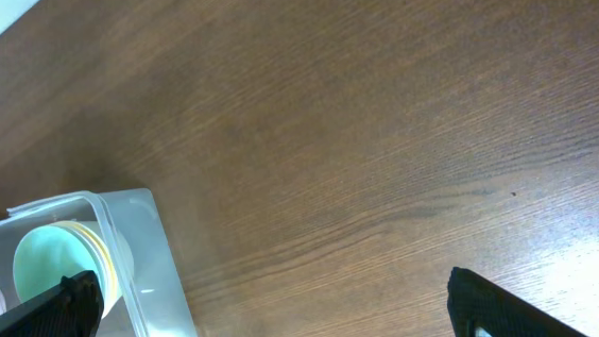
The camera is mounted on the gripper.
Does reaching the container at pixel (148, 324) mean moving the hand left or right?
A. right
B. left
B. left
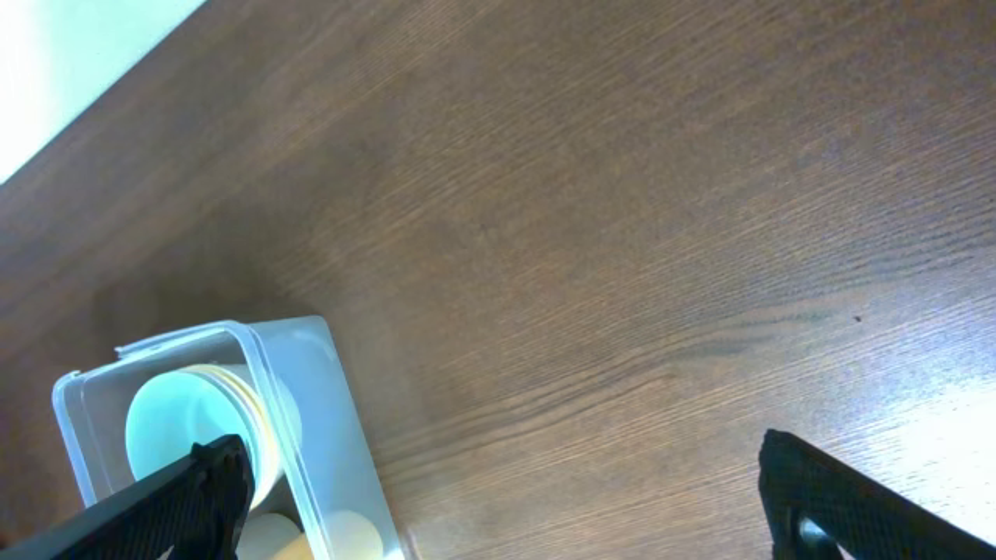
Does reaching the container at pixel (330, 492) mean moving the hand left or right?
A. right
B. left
B. left
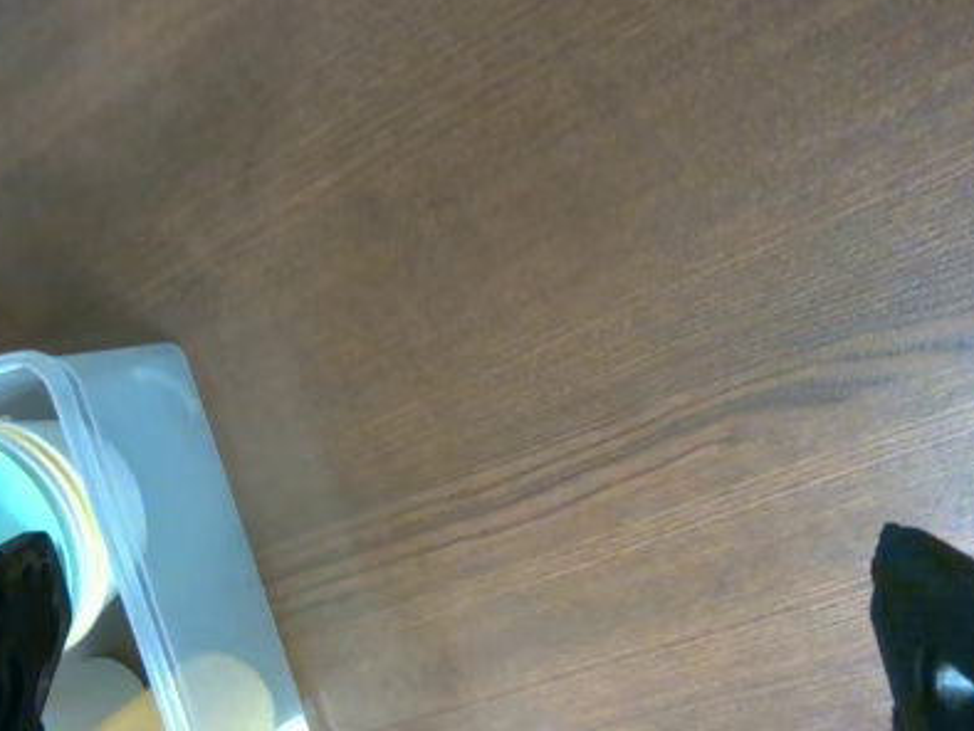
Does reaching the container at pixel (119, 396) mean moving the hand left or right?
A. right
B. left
B. left
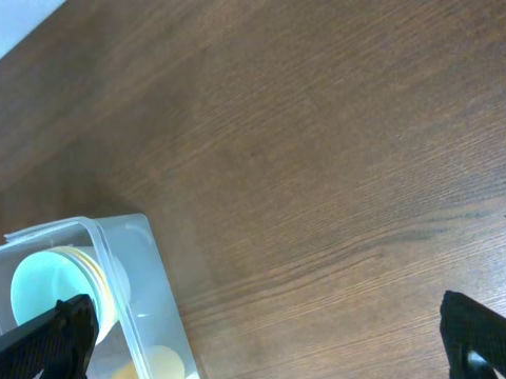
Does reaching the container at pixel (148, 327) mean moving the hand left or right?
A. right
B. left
B. left
